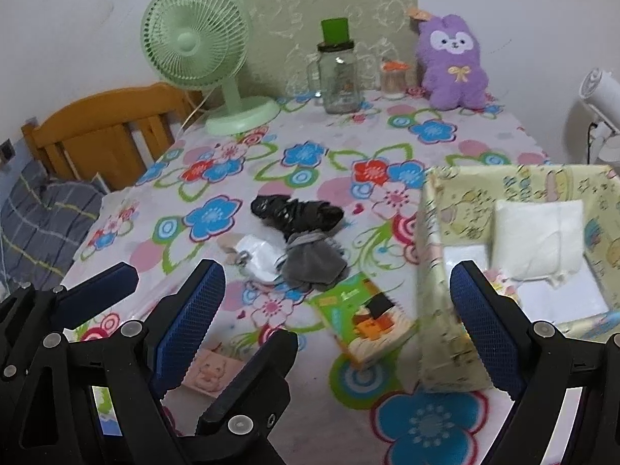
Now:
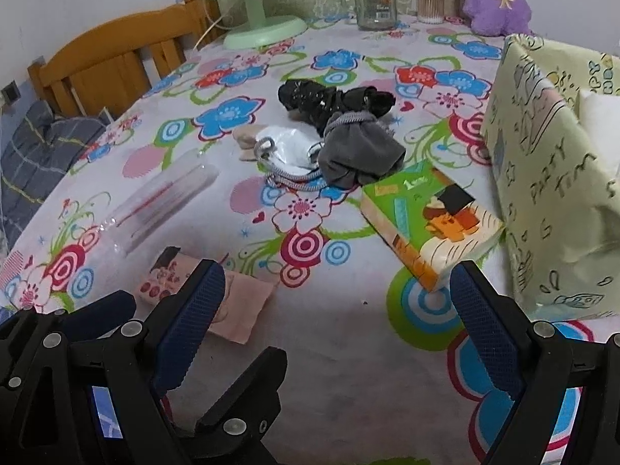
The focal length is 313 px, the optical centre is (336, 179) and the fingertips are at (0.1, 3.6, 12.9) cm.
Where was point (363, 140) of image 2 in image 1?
[314, 259]
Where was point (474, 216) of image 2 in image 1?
[391, 320]
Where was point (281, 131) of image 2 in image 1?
[254, 242]
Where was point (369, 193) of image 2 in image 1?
[317, 303]
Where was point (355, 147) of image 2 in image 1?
[307, 265]
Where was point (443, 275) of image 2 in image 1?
[365, 362]
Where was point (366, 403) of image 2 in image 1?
[316, 442]
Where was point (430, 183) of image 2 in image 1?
[361, 294]
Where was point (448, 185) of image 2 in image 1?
[375, 295]
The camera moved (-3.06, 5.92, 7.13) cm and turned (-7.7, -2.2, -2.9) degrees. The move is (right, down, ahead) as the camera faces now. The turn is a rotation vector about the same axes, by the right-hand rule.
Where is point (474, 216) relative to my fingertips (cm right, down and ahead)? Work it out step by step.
Match in image 1: (391, 320)
Lens distortion: too large to triangulate
Estimated depth ~ 16.1 cm
Right of the camera ~ 7.7 cm
Down from the camera ~ 2.1 cm
From the fingertips = (right, down, depth) - fingertips = (7.7, 2.1, 16.1) - (0.1, 3.6, 12.9) = (7.6, -1.5, 3.2) cm
Between the fingers? no
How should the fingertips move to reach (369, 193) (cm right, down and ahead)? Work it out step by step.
Match in image 1: (317, 303)
Lens distortion: too large to triangulate
Estimated depth ~ 18.2 cm
Right of the camera = (x - centre x) * depth / focal length = (369 - 336) * 18.2 / 313 = 1.9 cm
Down from the camera = (y - centre y) * depth / focal length = (193 - 179) * 18.2 / 313 = 0.8 cm
From the fingertips = (right, down, depth) - fingertips = (1.9, 0.8, 18.2) - (0.1, 3.6, 12.9) = (1.8, -2.8, 5.3) cm
Between the fingers? no
